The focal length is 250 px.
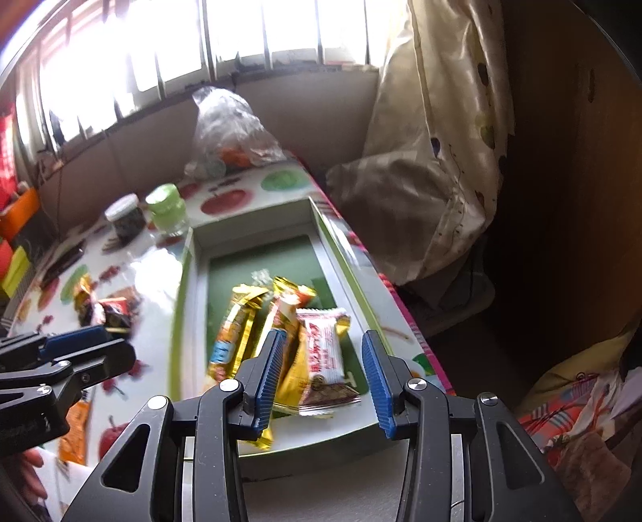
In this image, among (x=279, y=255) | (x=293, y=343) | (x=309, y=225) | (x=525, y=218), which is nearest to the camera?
(x=293, y=343)

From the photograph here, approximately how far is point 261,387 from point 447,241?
0.50m

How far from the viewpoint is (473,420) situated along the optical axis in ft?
0.20

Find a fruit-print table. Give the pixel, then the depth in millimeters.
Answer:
[224, 200], 384 millimeters

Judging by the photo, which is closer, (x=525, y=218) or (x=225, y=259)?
(x=225, y=259)

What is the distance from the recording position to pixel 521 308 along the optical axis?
0.56m

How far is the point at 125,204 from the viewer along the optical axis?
314 millimetres

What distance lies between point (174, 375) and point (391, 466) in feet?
0.51

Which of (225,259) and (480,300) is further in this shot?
(480,300)

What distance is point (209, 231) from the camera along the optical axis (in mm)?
266

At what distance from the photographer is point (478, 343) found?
2.167 ft

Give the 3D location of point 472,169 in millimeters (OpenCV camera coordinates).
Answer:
(317, -217, 410)

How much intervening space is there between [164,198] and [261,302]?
240 mm

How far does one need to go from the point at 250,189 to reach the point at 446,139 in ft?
1.31

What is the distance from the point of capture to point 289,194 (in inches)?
14.52

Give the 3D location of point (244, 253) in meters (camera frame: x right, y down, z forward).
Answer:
(-0.086, -0.023, 0.269)

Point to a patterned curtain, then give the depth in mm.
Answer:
[441, 132], 402 mm

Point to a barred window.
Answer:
(240, 35)

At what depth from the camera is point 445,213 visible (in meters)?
0.48

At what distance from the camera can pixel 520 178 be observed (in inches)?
17.06
